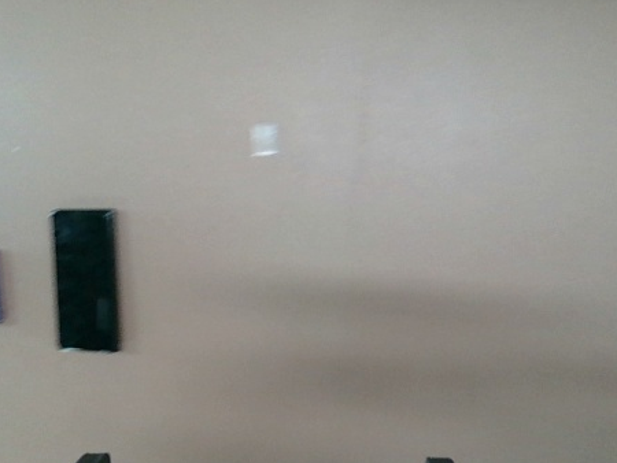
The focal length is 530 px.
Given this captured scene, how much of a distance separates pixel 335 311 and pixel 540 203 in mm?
222

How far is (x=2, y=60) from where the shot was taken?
0.575 metres

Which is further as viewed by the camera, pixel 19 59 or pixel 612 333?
pixel 19 59

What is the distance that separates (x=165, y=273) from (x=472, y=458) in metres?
0.373

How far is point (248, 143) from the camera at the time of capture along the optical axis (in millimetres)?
540

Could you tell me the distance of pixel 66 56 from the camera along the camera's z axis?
563 mm

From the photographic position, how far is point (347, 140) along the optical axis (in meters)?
0.525

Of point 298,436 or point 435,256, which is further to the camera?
point 298,436

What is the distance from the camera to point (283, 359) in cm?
55.1

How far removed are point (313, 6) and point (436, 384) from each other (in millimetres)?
389

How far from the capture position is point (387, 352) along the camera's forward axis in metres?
0.534

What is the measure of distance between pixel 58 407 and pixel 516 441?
0.505 metres

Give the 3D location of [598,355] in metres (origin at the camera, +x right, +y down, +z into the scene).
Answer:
(0.279, 0.119, 0.503)

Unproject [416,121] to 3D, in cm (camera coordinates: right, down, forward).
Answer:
(10.2, -10.4, 51.4)

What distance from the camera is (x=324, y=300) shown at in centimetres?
54.0

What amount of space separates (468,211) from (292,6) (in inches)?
10.19

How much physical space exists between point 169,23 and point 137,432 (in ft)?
1.442

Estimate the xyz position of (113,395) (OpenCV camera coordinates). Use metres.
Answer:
(-0.221, 0.185, 0.585)

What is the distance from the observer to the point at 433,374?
52.8 cm

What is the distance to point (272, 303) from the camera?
54.9 cm
